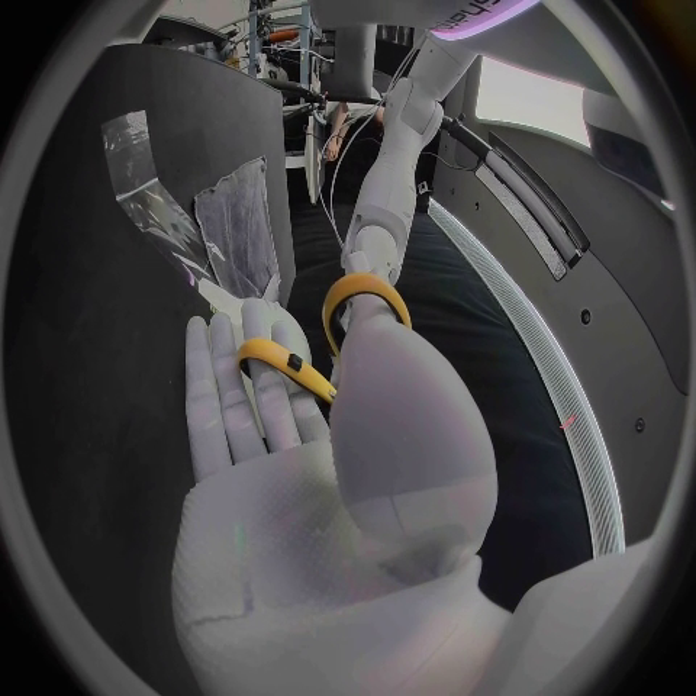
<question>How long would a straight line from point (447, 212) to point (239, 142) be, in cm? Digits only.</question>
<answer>251.0</answer>
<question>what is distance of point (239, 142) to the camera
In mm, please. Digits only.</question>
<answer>277</answer>
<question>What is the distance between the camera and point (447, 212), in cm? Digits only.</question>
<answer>201.0</answer>
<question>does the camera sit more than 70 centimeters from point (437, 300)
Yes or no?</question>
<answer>Yes</answer>
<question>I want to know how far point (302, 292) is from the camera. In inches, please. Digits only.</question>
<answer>51.9</answer>
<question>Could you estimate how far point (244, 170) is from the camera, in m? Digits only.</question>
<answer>0.312</answer>
